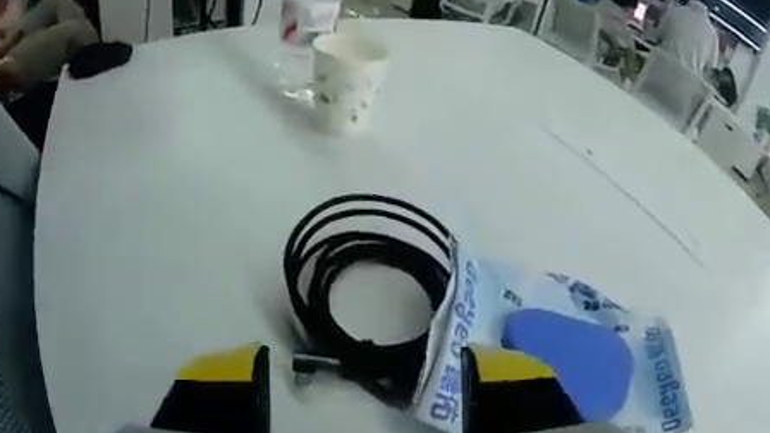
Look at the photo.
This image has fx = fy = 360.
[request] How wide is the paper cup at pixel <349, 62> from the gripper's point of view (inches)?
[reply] 2.4 in.
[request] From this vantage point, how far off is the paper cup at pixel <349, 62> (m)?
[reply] 0.291 m.
